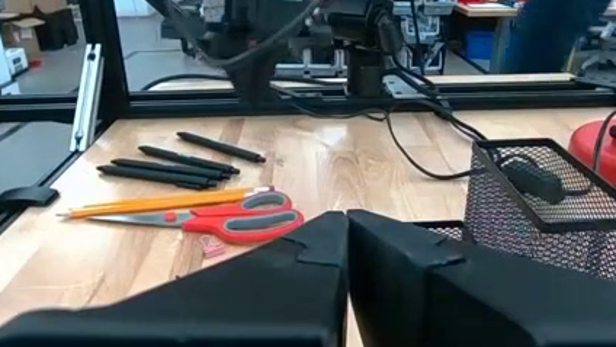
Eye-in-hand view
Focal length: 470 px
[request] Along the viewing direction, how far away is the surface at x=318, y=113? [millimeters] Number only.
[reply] 647
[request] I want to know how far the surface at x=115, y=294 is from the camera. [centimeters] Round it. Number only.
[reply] 33
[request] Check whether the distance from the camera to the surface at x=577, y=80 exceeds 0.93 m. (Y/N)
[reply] N
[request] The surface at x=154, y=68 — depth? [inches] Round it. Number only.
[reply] 121
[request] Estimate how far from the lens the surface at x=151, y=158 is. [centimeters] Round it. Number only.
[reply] 53
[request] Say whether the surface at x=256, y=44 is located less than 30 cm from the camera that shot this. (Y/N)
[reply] N
